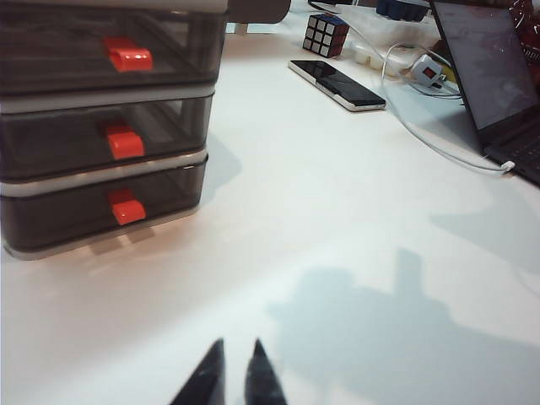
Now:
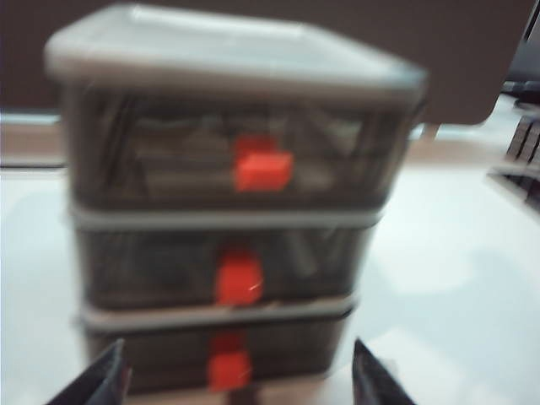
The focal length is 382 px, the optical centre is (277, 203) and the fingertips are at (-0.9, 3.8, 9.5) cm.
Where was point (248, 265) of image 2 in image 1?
[128, 131]
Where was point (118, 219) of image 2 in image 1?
[21, 104]
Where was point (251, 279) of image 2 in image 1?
[133, 141]
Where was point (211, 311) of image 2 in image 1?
[107, 170]
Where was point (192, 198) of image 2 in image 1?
[76, 84]
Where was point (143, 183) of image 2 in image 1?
[35, 75]
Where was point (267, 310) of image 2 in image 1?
[149, 164]
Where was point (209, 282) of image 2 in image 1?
[99, 149]
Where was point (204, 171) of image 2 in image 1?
[82, 62]
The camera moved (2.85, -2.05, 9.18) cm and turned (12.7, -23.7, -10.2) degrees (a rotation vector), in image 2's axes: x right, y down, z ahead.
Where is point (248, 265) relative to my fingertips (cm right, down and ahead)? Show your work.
In image 1: (128, 131)
Lens distortion: small
Without the rotation = (128, 131) rotated by (-12.7, 23.7, 10.2) degrees = (300, 209)
Shift in y = 209 − 265 = -56 px
Pixels from centre = 209 − 203 = 6 px
Depth = (focal length × move down − pixels from centre × move ahead) / shift = (382 × (-2.05) − 6 × 9.18) / (-56) = (-783.1 − 55.08) / (-56) = -838.18 / (-56) = 15.0 cm
Right of the camera = (x − centre x) × depth / focal length = (248 − 277) × 15.0 / 382 = -1.1 cm
Down from the camera = (y − centre y) × depth / focal length = (265 − 203) × 15.0 / 382 = 2.4 cm
Offset = (right, down, depth) − fingertips = (-1.1, 2.4, 15.0) − (-0.9, 3.8, 9.5) = (-0.2, -1.4, 5.5) cm
Would the fingertips close on that exact spot? no
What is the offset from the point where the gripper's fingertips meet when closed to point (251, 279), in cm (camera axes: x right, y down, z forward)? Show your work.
In image 1: (133, 141)
Lens distortion: small
Without the rotation = (133, 141) rotated by (-12.7, 23.7, 10.2) degrees = (303, 219)
Shift in y = 219 − 279 = -60 px
Pixels from centre = 219 − 203 = 16 px
Depth = (focal length × move down − pixels from centre × move ahead) / shift = (382 × (-2.05) − 16 × 9.18) / (-60) = (-783.1 − 146.88) / (-60) = -929.98 / (-60) = 15.5 cm
Right of the camera = (x − centre x) × depth / focal length = (251 − 277) × 15.5 / 382 = -1.1 cm
Down from the camera = (y − centre y) × depth / focal length = (279 − 203) × 15.5 / 382 = 3.1 cm
Offset = (right, down, depth) − fingertips = (-1.1, 3.1, 15.5) − (-0.9, 3.8, 9.5) = (-0.2, -0.7, 6.0) cm
Would the fingertips close on that exact spot? no
